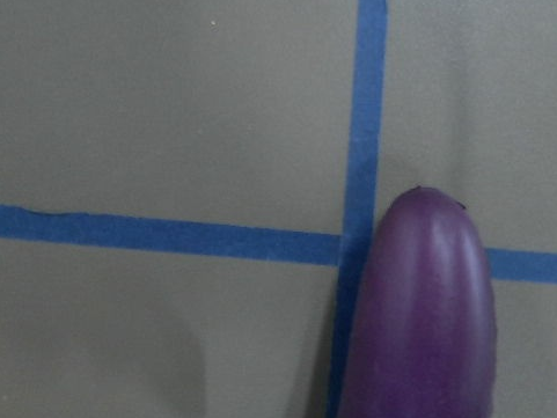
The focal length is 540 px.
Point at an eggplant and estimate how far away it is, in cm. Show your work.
Pixel: (424, 332)
Endpoints: (357, 306), (494, 319)
Size in pixels = √((494 − 357)² + (319 − 306)²) = 138 px
Actual size ≈ 3.8 cm
Distance = focal length × actual size ÷ size in pixels = 540 × 3.8 ÷ 138 = 14.9 cm
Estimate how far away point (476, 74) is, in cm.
17.8
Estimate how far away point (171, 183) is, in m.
0.168
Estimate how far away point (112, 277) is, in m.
0.165
